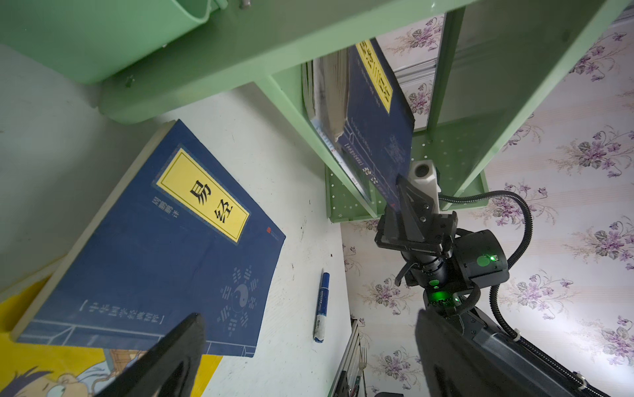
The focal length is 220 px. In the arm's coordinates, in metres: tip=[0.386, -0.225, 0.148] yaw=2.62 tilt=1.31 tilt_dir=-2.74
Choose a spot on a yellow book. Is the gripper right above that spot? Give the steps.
Yellow book: at (78, 363)
Where the gripper would land: (140, 319)
Offset right in the picture ≈ -0.019 m
Offset up in the picture ≈ -0.019 m
Picture right, in the arm's axes = (cos(yaw), sin(yaw)) = (cos(2.62), sin(2.62)) = (-0.867, 0.498)
Picture up, in the arm's axes = (-sin(yaw), cos(yaw)) = (-0.498, -0.867)
Move = offset right * picture right + offset up * picture up = -0.019 * (-0.867, 0.498) + (-0.019) * (-0.498, -0.867) = (0.026, 0.007) m
Goal = tip + move = (0.386, -0.225) + (0.026, 0.007) = (0.412, -0.218) m
Distance to move = sqrt(0.026^2 + 0.007^2) = 0.027 m
Lined up (within 0.02 m)? 0.027 >= 0.02, so no
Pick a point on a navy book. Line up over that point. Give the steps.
Navy book: at (177, 248)
Where the gripper would land: (140, 319)
Offset right in the picture ≈ 0.011 m
Offset up in the picture ≈ 0.041 m
Picture right, in the arm's axes = (cos(yaw), sin(yaw)) = (cos(2.62), sin(2.62)) = (-0.867, 0.498)
Picture up, in the arm's axes = (-sin(yaw), cos(yaw)) = (-0.498, -0.867)
Move = offset right * picture right + offset up * picture up = 0.011 * (-0.867, 0.498) + 0.041 * (-0.498, -0.867) = (-0.030, -0.030) m
Goal = tip + move = (0.386, -0.225) + (-0.030, -0.030) = (0.356, -0.255) m
Distance to move = sqrt((-0.030)^2 + (-0.030)^2) = 0.042 m
Lined up to begin with (within 0.02 m)? 0.042 >= 0.02, so no
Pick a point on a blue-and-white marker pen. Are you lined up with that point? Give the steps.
Blue-and-white marker pen: at (322, 299)
Where the gripper would land: (140, 319)
Offset right in the picture ≈ 0.375 m
Offset up in the picture ≈ 0.011 m
Picture right, in the arm's axes = (cos(yaw), sin(yaw)) = (cos(2.62), sin(2.62)) = (-0.867, 0.498)
Picture up, in the arm's axes = (-sin(yaw), cos(yaw)) = (-0.498, -0.867)
Move = offset right * picture right + offset up * picture up = 0.375 * (-0.867, 0.498) + 0.011 * (-0.498, -0.867) = (-0.331, 0.177) m
Goal = tip + move = (0.386, -0.225) + (-0.331, 0.177) = (0.055, -0.048) m
Distance to move = sqrt((-0.331)^2 + 0.177^2) = 0.375 m
Lined up (within 0.02 m)? 0.375 >= 0.02, so no
